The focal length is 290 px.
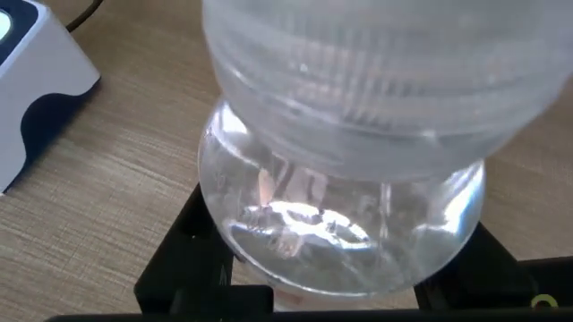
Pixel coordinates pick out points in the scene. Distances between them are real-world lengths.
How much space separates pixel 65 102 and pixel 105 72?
0.047 metres

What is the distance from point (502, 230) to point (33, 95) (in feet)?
1.127

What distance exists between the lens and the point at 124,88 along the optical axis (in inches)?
9.32

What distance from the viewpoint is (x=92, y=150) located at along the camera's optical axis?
0.696ft

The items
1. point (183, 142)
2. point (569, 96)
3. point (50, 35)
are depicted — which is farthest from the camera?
point (569, 96)

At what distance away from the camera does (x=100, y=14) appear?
0.869ft

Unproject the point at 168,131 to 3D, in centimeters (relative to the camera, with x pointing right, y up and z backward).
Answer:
(-9.0, 2.2, -22.7)

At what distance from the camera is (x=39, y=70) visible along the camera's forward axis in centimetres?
17.7

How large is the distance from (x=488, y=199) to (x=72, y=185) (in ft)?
1.037

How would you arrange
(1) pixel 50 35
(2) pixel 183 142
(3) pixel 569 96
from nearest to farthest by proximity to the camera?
1. (1) pixel 50 35
2. (2) pixel 183 142
3. (3) pixel 569 96

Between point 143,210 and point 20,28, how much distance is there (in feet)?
0.415

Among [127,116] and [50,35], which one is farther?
[127,116]

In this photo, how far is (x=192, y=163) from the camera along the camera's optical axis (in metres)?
0.219

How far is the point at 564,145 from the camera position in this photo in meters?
0.274

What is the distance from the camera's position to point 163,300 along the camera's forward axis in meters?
0.066

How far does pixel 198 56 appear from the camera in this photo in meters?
0.260

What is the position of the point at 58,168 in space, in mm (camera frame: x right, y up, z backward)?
(-158, -6, -204)

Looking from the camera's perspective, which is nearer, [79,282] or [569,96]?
[79,282]

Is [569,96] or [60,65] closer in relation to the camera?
[60,65]

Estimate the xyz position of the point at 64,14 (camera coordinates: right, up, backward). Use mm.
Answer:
(-197, 130, -260)

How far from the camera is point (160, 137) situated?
0.224m

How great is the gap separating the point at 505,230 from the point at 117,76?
336mm

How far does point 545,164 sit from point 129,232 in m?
0.348
